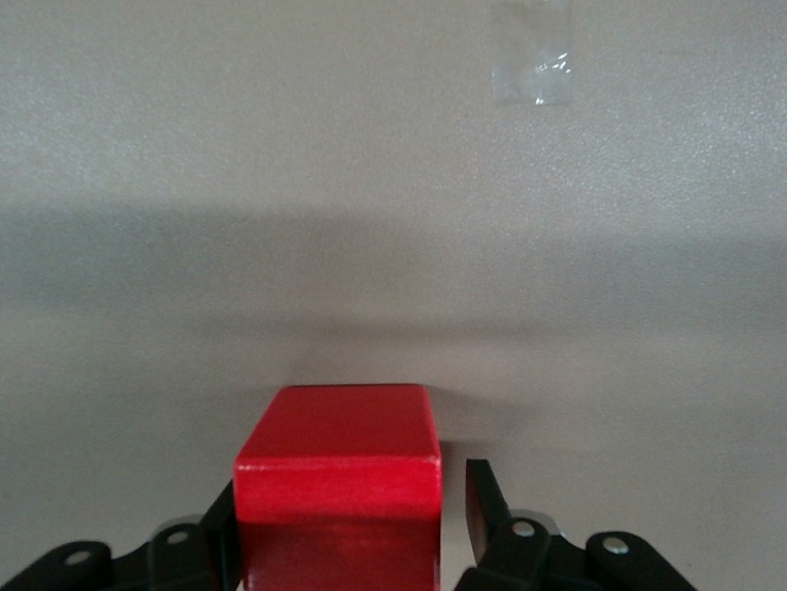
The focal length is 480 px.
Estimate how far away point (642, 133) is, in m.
0.146
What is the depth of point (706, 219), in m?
0.151
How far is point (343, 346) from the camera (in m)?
0.155
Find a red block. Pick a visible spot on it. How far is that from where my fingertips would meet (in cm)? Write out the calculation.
Where the fingertips would meet: at (367, 481), depth ≈ 16.4 cm
Red block: at (340, 485), depth ≈ 10.9 cm
Ahead = object depth - fingertip depth = 10.9 - 16.4 = -5.5 cm
Right of the fingertips ≈ -0.3 cm
Down from the fingertips ≈ -2.0 cm
Total distance = sqrt(ahead^2 + right^2 + down^2) = sqrt((-5.5)^2 + (-0.3)^2 + (-2.0)^2) = 5.9 cm
